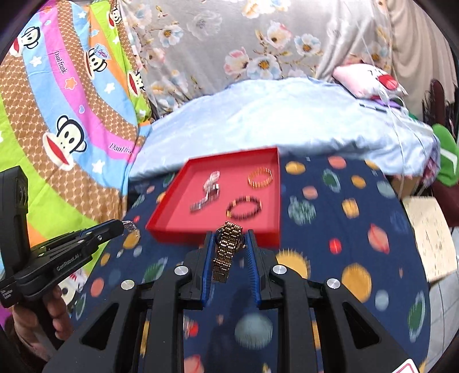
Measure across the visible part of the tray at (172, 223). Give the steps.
True size ≈ 24.7 cm
Opposite edges: (164, 195), (280, 197)
Size in pixels = √((280 - 164)² + (197 - 195)²) = 116 px
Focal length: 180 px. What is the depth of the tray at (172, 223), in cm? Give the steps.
Depth = focal length × true size / size in pixels = 180 × 24.7 / 116 = 38.3 cm
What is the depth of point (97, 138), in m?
0.562
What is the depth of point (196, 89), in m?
1.067
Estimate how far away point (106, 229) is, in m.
0.156
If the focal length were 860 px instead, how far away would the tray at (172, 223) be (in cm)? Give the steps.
Depth = focal length × true size / size in pixels = 860 × 24.7 / 116 = 183.1 cm
